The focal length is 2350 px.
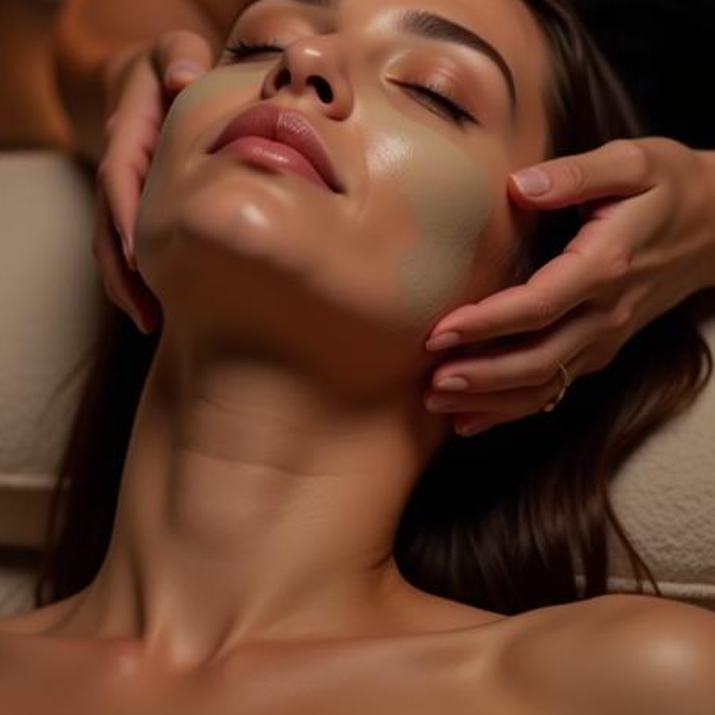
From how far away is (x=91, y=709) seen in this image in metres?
1.24

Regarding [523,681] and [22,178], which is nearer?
[523,681]

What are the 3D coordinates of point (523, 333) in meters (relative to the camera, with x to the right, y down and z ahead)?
(0.09, -0.01, 1.29)

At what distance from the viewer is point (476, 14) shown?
1.37 metres

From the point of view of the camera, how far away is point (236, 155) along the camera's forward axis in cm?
125

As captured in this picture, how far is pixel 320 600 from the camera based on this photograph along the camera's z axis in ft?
4.32

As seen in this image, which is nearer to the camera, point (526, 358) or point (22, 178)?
point (526, 358)

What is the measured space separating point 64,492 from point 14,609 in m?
0.09

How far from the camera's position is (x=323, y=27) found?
1345 mm

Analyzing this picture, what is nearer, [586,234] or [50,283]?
[586,234]

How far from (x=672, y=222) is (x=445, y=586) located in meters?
0.27

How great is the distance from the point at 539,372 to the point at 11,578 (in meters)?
0.43

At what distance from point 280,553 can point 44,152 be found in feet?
1.55

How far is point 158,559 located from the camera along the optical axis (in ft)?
4.36

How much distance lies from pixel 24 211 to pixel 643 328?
0.43 metres

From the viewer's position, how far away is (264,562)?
1.32 metres

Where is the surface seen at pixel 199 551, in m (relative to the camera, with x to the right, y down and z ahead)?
(-0.09, 0.11, 1.32)

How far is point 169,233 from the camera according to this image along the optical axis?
1.25m

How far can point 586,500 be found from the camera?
1.41 m

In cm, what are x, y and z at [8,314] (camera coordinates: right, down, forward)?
(-23, -3, 153)

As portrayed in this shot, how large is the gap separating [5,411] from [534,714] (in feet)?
1.44
